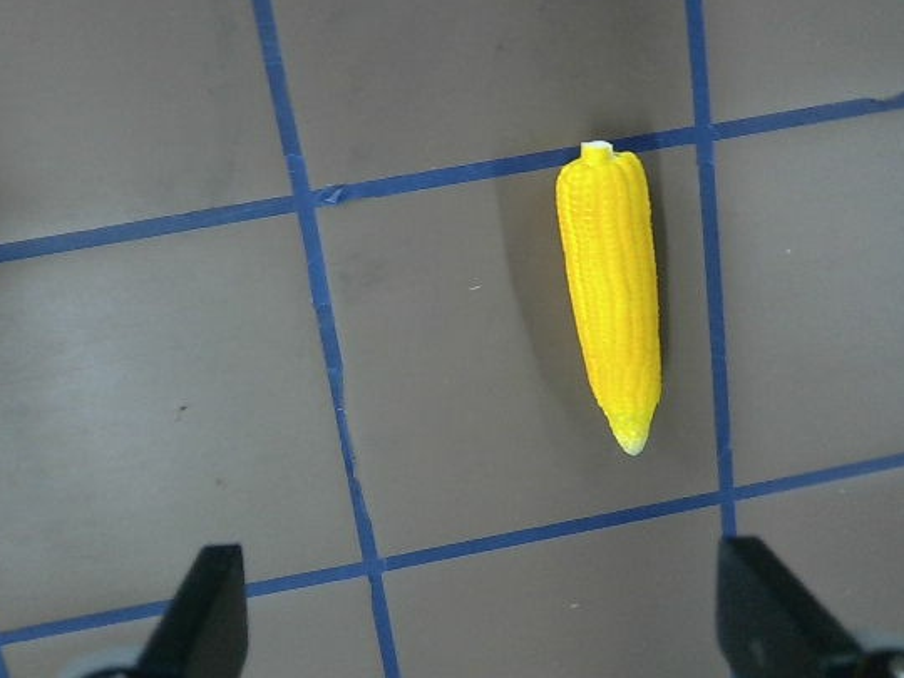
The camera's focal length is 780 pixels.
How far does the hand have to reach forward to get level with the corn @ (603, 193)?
Projected onto the approach axis, the distance from the fingertips to the corn comes to 260 mm.
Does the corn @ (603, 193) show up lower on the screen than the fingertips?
No.
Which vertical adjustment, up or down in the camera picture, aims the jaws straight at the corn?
Aiming the end effector at the corn requires, in the camera image, a move up.
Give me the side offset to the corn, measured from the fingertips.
In the left-right direction, the corn is displaced from the claw by 83 mm right.
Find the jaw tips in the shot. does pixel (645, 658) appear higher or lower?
In the shot, pixel (645, 658) appears lower than the jaw tips.
